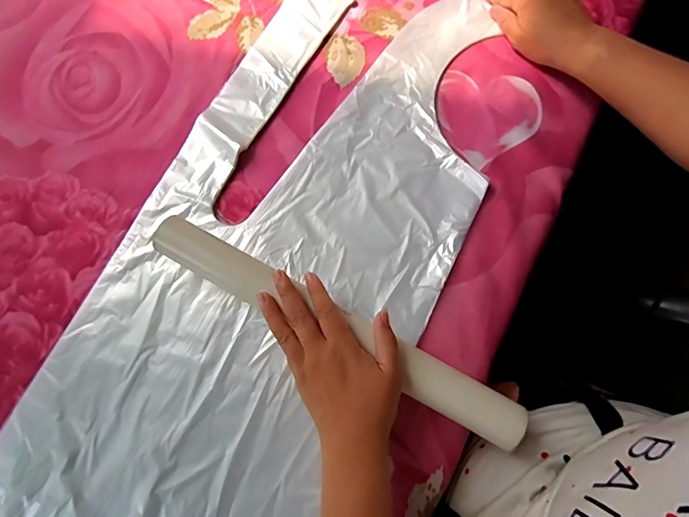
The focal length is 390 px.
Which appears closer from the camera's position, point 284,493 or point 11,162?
point 284,493

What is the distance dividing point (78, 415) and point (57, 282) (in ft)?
0.436

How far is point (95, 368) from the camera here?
0.363 m

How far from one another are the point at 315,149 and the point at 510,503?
1.210ft

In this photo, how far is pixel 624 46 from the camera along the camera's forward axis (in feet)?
1.168

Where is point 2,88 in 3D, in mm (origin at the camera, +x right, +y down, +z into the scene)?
(-385, -192, 437)

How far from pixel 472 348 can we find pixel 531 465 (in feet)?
0.348

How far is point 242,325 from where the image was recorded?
375 mm

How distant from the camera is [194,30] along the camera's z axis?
451mm

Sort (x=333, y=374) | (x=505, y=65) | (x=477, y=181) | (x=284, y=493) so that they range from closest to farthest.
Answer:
1. (x=333, y=374)
2. (x=284, y=493)
3. (x=477, y=181)
4. (x=505, y=65)

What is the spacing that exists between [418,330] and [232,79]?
335 millimetres

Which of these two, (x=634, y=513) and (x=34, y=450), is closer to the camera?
(x=634, y=513)

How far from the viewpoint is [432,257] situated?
386mm

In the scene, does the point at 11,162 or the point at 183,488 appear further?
the point at 11,162

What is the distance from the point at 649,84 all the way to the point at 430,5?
9.48 inches

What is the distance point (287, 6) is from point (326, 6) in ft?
0.143

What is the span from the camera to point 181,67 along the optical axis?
442 millimetres

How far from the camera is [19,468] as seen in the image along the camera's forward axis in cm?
34.1

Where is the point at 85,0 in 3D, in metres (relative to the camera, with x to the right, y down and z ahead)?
(-0.305, -0.304, 0.458)

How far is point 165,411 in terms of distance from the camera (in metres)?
0.355

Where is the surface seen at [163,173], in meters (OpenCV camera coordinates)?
(-0.192, -0.090, 0.411)

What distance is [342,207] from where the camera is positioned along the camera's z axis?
1.309 ft

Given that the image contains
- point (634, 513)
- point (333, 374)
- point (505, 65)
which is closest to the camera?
point (634, 513)
